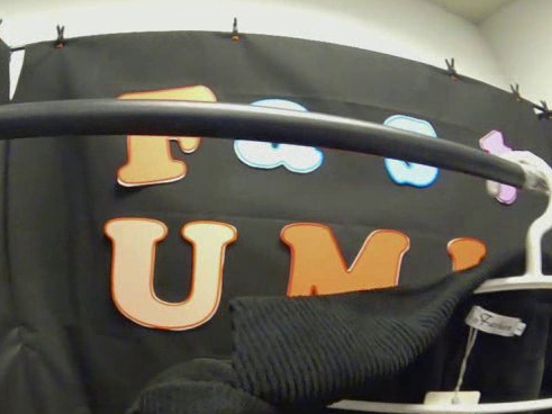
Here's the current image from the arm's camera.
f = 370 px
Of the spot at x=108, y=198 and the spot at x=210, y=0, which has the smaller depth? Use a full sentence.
Of the spot at x=210, y=0 and the spot at x=108, y=198, the one nearer the lens is the spot at x=108, y=198.
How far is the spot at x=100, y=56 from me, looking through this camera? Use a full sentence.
The spot at x=100, y=56 has a depth from the camera of 94.9 centimeters.
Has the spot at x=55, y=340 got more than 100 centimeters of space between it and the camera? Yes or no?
no
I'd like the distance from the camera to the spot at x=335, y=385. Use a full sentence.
In camera coordinates, the spot at x=335, y=385 has a depth of 13.8 centimeters.
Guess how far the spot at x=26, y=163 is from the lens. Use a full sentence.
Relative to the camera, the spot at x=26, y=163 sits at a depth of 75.9 centimeters.
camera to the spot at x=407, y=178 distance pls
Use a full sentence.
The z-distance from the camera to the spot at x=407, y=178 is 97.9 centimeters.
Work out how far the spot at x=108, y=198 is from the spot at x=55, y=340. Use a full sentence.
Measured point to point, the spot at x=108, y=198 and the spot at x=55, y=340 are 45.0 centimeters apart.
